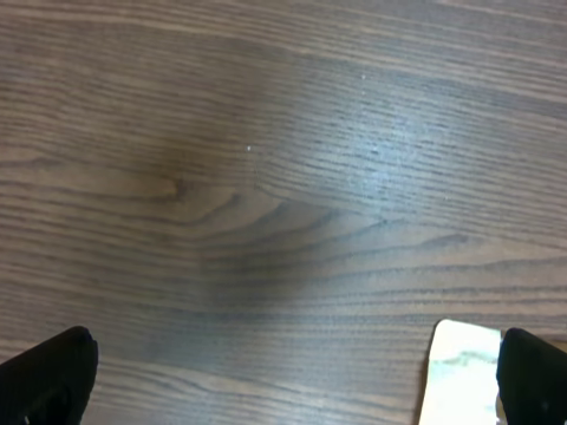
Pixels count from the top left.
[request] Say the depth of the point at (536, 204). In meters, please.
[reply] 0.238 m.
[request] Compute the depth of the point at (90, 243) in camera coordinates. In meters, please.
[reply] 0.244 m.
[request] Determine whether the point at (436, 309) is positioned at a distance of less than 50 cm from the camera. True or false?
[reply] True.
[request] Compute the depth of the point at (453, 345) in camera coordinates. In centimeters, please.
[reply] 24.9 cm.
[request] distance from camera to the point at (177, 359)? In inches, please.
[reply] 10.0 in.
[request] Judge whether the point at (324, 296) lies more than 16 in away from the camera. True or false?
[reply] False.
